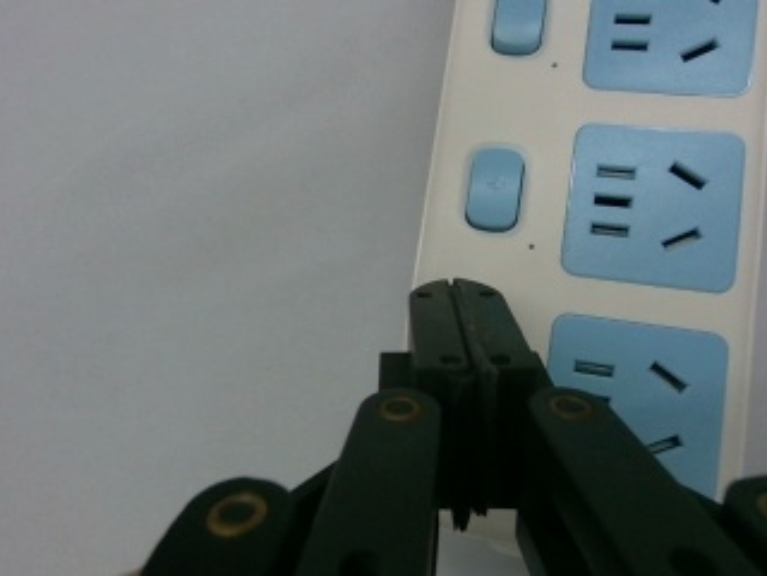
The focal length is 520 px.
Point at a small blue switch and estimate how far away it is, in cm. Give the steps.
Location: (494, 188)
Edge pixels: (489, 231), (499, 148)
Apparent size = sqrt((499 - 489)**2 + (231 - 148)**2) = 84 px
Actual size ~ 1.9 cm
Depth = focal length * actual size / apparent size = 520 * 1.9 / 84 = 11.8 cm
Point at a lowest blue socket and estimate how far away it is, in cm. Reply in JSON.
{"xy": [641, 390], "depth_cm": 10.5}
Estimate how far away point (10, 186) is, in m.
0.178
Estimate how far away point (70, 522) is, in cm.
15.6
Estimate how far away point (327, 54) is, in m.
0.163
